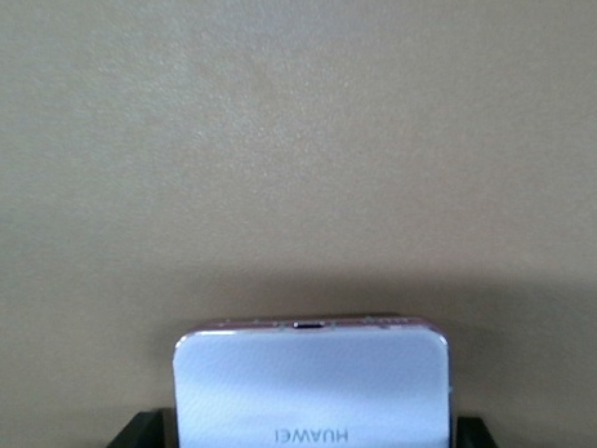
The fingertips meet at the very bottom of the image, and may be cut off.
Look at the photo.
**how much left or right till im lined up with the squarish pale lavender-white phone @ column 315, row 439
I need it in millimetres.**
right 2 mm

**distance camera the squarish pale lavender-white phone @ column 315, row 439
I need it in millimetres.**
roughly 128 mm

